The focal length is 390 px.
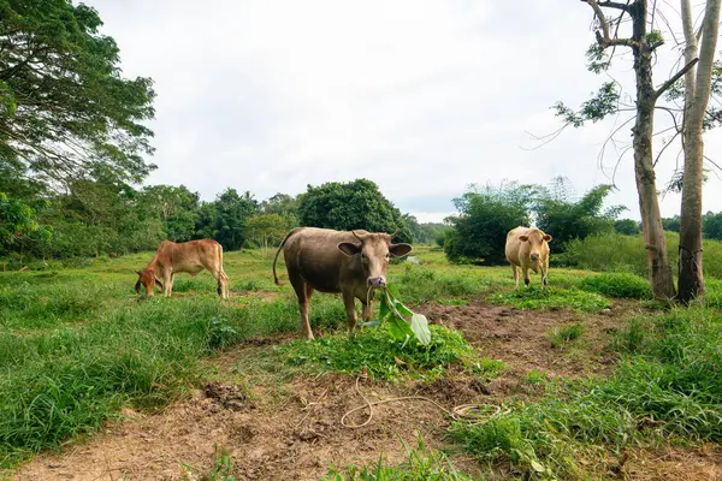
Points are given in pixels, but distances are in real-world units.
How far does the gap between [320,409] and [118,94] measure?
1282 centimetres

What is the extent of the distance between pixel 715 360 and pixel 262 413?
383 centimetres

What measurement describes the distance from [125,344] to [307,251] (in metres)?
2.64

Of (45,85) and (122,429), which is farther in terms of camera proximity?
(45,85)

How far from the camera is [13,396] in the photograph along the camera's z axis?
304 centimetres

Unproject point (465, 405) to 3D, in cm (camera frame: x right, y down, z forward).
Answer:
(86, 137, 319)

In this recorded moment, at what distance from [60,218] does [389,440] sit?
519 inches

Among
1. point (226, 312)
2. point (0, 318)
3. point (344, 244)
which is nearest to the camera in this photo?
point (344, 244)

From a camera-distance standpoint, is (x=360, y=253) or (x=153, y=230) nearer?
(x=360, y=253)

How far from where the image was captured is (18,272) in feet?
59.0

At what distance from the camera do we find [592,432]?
103 inches

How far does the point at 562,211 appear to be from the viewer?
28.1 metres

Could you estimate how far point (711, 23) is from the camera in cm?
582

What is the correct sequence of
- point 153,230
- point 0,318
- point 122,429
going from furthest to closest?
point 153,230 > point 0,318 > point 122,429

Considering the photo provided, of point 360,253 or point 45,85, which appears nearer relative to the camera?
point 360,253

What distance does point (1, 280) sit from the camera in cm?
1404

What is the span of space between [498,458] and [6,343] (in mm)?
5656

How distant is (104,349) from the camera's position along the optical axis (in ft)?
12.6

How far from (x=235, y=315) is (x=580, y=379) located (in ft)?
15.3

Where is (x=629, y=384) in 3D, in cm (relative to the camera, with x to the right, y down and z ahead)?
(222, 119, 319)

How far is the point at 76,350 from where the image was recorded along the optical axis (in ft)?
13.3

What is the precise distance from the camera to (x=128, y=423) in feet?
9.95

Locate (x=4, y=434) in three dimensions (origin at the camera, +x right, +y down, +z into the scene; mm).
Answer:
(-2425, 1321, 2625)
